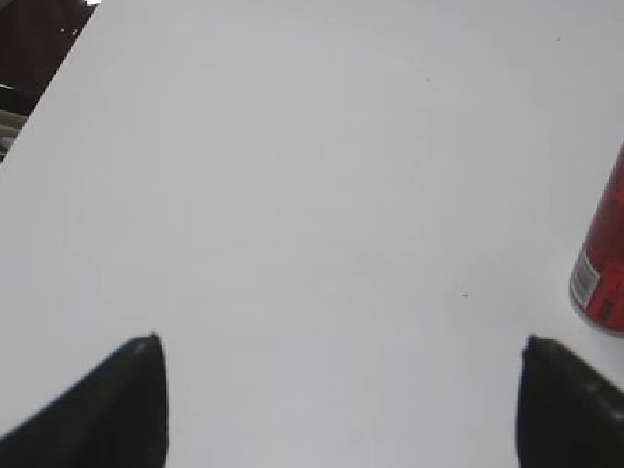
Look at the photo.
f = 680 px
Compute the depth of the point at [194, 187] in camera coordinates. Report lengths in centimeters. 48.1 cm from the camera.
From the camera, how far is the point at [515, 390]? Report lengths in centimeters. That's 37.7 cm.
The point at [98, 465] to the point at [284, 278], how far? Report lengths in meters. Close to 0.337 m.
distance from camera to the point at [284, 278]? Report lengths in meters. Its depth is about 0.429 m.
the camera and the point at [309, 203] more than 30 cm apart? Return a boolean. True
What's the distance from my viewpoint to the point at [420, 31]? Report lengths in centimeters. 60.0 cm from the camera.
